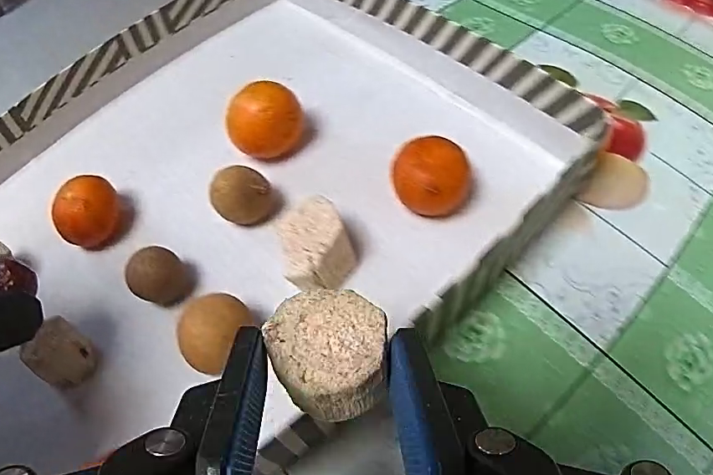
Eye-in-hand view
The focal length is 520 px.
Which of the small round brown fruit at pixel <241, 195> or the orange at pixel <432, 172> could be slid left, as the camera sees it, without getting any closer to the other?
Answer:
the small round brown fruit
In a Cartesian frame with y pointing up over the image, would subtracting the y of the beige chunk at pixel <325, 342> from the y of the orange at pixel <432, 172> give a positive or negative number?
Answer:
positive
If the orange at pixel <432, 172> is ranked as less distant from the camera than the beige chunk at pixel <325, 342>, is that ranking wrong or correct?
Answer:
wrong
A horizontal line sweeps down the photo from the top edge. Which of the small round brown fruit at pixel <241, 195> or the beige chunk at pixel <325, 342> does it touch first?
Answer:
the small round brown fruit
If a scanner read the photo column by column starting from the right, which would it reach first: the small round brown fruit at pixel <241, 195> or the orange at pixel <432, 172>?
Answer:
the orange
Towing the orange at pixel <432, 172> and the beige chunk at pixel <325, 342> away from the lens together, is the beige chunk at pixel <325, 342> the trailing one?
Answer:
yes
